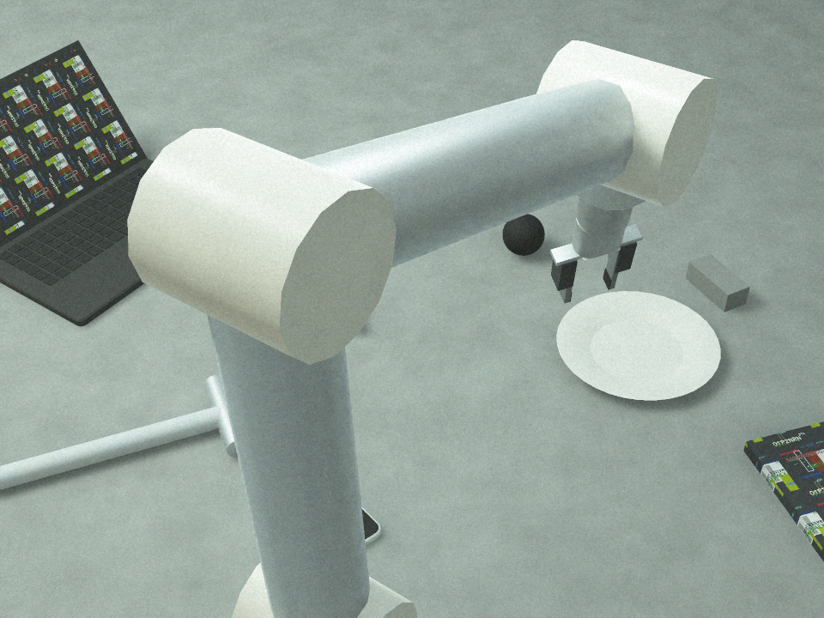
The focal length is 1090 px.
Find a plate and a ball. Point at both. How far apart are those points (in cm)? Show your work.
Plate: at (638, 345), depth ≈ 133.5 cm
Ball: at (524, 235), depth ≈ 144.1 cm
Difference in the image plane ≈ 19.1 cm
Depth difference = 144.1 - 133.5 = 10.6 cm
Distance = √(difference in the image plane² + depth difference²) = √(19.1² + 10.6²) = 21.8 cm
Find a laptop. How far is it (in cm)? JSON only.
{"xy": [66, 187], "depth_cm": 156.7}
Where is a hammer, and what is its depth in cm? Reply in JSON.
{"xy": [127, 441], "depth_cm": 120.2}
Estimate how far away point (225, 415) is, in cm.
122.5
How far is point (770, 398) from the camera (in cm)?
126.8
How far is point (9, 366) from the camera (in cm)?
133.1
